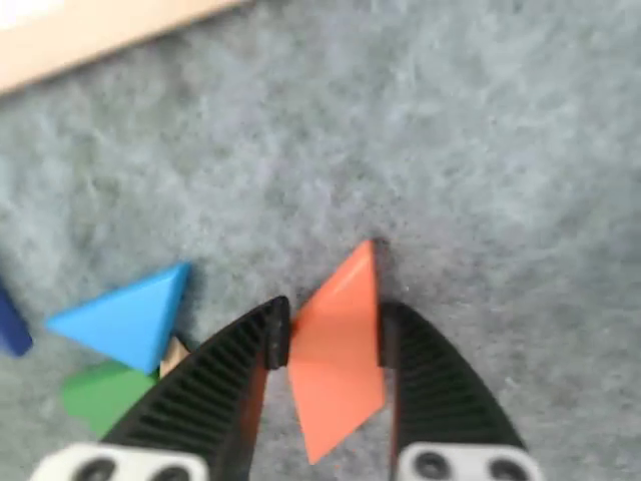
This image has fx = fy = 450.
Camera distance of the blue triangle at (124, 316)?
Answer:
About 12.4 centimetres.
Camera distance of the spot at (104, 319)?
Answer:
About 12.5 centimetres.
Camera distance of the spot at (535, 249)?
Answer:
About 11.0 centimetres.
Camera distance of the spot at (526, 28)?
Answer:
About 8.7 centimetres.
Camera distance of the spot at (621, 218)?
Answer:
About 10.3 centimetres.
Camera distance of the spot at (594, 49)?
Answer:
About 8.7 centimetres.
